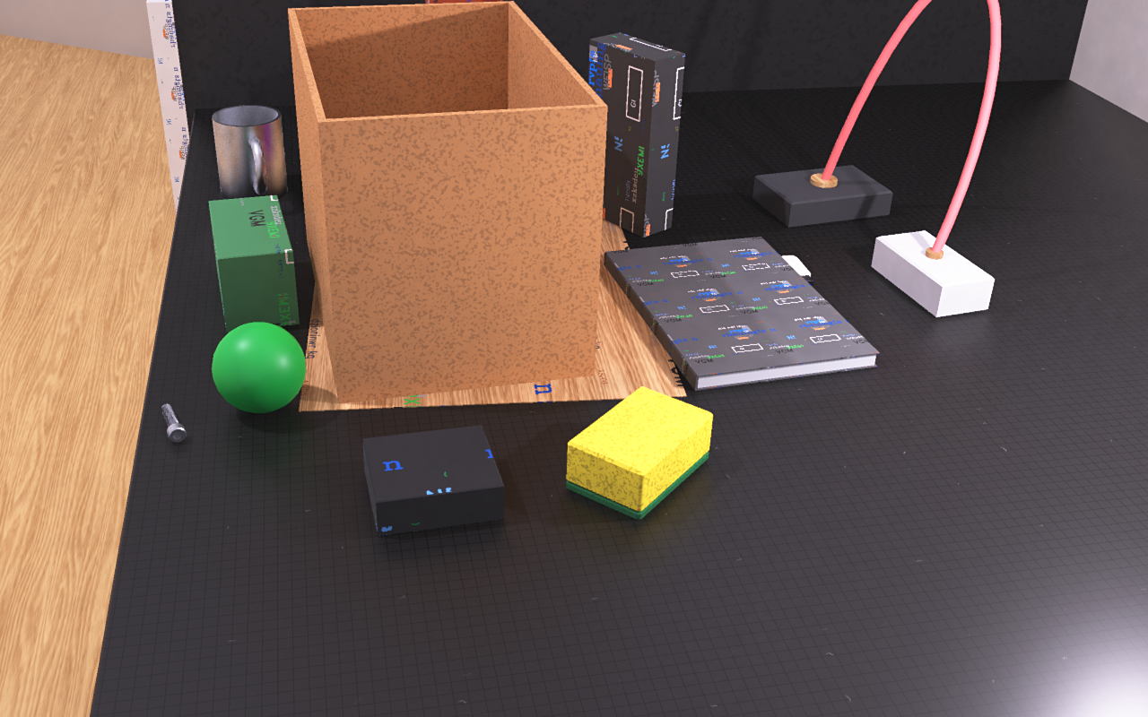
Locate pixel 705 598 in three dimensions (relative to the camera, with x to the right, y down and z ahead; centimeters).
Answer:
(8.0, 14.6, 74.3)

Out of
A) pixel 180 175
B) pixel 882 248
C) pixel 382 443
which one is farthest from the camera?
pixel 180 175

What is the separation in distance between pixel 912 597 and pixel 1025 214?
66.8 cm

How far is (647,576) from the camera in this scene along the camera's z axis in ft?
2.49

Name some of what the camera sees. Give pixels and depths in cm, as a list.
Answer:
- ball (258,367): 86.2 cm
- box (639,128): 115.3 cm

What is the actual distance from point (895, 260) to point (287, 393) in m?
0.56

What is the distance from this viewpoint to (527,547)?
77.9 cm

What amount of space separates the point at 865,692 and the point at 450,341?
401 millimetres

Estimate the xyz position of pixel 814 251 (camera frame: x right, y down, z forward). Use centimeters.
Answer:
(23.4, -10.4, 118.6)

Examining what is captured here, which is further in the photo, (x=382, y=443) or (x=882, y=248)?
(x=882, y=248)

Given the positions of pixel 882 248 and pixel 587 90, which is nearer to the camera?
pixel 587 90

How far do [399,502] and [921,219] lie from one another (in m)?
0.72

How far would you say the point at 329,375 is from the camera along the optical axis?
952 mm

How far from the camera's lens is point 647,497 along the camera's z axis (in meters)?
0.81

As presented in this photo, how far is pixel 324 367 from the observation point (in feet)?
3.16

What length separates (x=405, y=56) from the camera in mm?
1099

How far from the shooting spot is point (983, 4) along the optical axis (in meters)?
1.63

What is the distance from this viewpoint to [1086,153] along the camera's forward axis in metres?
1.45
